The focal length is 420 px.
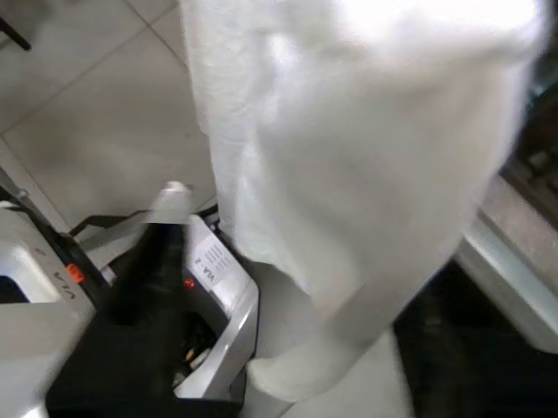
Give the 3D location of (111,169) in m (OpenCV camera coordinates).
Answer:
(-0.510, -0.119, 1.254)

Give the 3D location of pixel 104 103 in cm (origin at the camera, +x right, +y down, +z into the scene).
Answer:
(-54.9, -33.1, 129.0)

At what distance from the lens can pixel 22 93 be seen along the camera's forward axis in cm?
129.6

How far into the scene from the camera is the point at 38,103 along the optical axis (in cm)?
128.9

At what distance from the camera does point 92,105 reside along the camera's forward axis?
4.225 ft

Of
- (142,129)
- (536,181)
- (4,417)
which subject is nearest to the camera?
(4,417)

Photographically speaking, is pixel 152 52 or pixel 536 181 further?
pixel 152 52

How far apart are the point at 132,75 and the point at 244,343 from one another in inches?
35.58

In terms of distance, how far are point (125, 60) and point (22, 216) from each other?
1.07 m

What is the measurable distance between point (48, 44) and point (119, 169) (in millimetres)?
499

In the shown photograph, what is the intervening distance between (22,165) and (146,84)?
45.6 cm

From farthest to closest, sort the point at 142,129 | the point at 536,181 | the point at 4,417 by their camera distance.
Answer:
the point at 142,129 → the point at 536,181 → the point at 4,417

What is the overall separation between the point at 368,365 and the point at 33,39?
4.616 feet

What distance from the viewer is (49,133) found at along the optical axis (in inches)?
50.01

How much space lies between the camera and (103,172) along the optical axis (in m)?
1.25

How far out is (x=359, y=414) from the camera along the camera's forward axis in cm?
99.4

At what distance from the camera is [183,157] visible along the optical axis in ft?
4.13

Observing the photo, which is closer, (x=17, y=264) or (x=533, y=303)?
(x=17, y=264)

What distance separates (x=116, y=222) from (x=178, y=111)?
44.0 centimetres

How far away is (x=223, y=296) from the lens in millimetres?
939

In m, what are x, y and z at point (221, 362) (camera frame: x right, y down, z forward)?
(-0.122, 0.317, 0.869)

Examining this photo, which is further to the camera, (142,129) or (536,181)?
(142,129)

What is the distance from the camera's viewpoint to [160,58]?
1318mm
